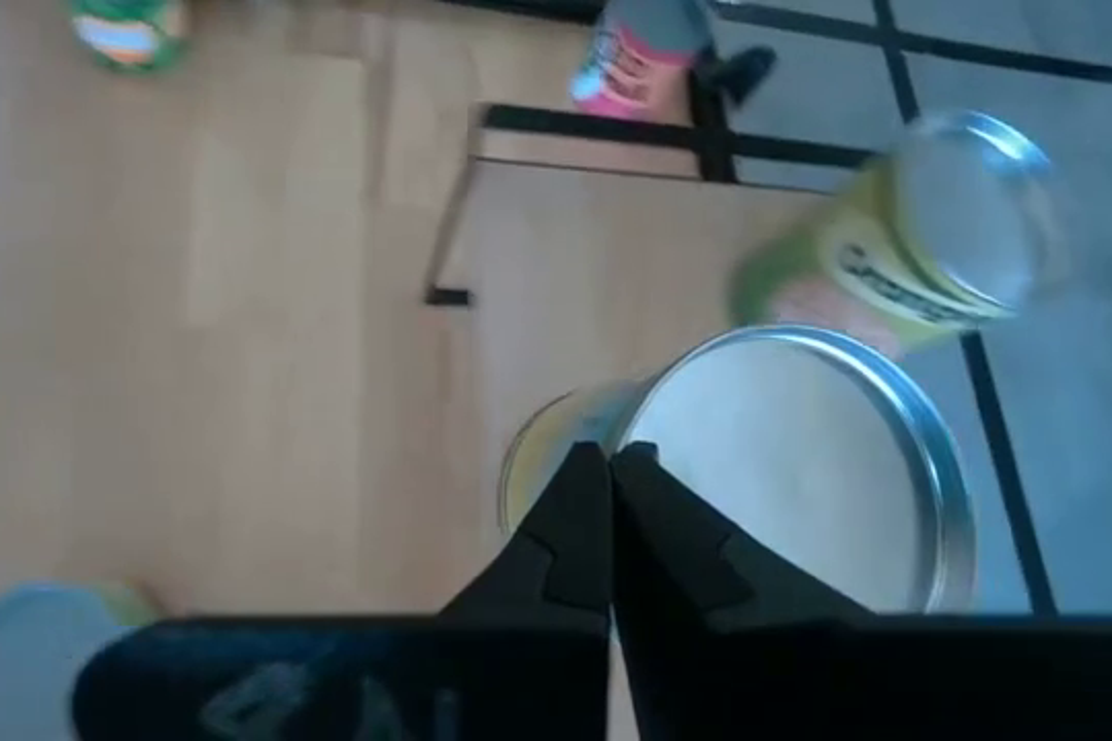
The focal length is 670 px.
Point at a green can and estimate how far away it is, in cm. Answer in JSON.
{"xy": [919, 258], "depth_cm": 19.6}
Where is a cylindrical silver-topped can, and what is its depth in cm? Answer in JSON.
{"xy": [791, 425], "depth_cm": 12.2}
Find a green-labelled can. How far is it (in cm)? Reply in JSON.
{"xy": [132, 29], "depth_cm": 36.7}
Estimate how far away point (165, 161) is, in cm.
38.6
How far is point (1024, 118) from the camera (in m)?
2.050
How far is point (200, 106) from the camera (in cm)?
40.2
